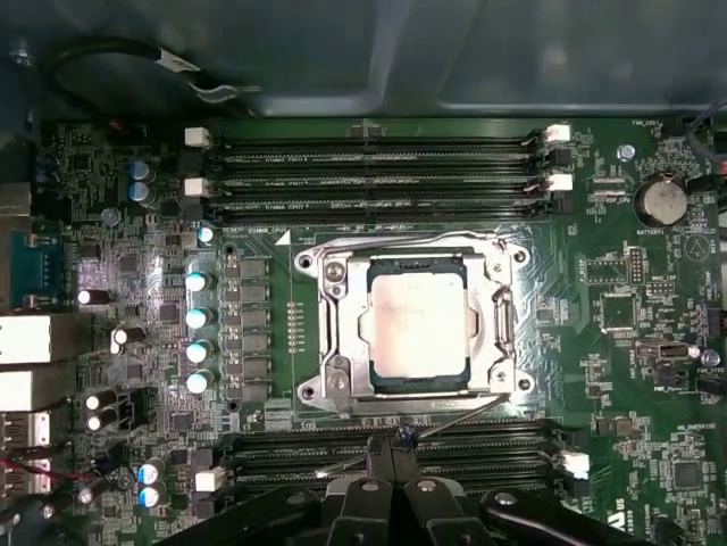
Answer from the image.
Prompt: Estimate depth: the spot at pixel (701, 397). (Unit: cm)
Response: About 20.4 centimeters.

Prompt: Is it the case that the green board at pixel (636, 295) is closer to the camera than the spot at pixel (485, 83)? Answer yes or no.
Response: No.

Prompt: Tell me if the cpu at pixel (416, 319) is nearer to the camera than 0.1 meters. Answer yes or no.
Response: No.

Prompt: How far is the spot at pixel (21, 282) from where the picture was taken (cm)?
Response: About 17.7 centimeters.

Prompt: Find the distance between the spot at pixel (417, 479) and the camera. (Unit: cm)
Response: About 11.5 centimeters.

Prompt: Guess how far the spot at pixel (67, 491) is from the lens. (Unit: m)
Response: About 0.185 meters.

